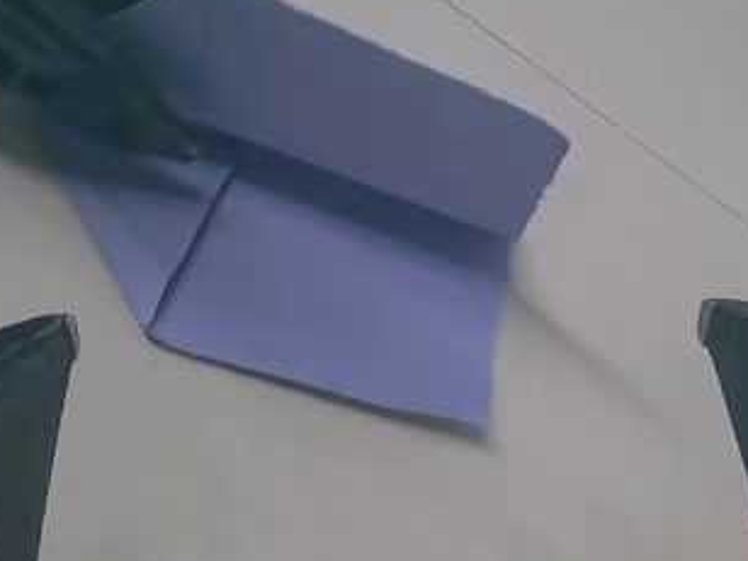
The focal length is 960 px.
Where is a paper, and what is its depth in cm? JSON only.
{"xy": [326, 253], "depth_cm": 21.5}
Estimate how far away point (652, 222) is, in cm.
24.6
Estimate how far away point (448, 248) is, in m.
0.223
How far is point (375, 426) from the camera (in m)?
0.189
